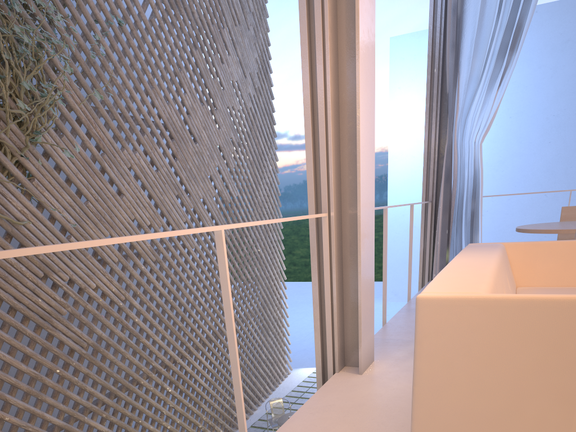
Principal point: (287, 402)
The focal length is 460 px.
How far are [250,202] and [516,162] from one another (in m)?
5.72

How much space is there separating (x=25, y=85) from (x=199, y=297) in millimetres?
1745

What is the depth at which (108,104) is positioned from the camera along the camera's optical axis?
8.26 feet

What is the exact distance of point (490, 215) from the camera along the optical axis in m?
8.14

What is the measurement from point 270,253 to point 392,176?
4.96 meters

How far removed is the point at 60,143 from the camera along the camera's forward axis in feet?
7.30

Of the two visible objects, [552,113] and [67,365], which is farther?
[552,113]

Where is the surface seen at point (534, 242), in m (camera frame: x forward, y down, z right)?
(1.53, -0.53, 0.82)

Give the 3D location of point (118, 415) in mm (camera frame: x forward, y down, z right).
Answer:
(4606, 138, -1682)

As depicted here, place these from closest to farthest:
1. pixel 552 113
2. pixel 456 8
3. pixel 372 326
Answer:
pixel 372 326, pixel 456 8, pixel 552 113

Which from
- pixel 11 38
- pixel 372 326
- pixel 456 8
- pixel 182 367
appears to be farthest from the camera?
pixel 182 367

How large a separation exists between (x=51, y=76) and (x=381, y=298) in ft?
27.1

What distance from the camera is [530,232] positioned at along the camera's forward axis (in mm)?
2137

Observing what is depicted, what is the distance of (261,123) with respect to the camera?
4459 mm

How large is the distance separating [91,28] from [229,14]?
5.99ft

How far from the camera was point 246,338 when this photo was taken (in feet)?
15.1

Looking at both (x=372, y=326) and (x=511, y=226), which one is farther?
(x=511, y=226)

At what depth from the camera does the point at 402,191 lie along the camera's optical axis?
338 inches

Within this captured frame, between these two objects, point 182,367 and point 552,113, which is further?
point 552,113

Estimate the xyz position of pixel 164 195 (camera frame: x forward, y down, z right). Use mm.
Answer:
(3045, -1359, -812)

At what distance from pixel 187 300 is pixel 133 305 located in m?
0.73

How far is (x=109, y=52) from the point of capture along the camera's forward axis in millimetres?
2498

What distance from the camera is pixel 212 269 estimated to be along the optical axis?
373 cm
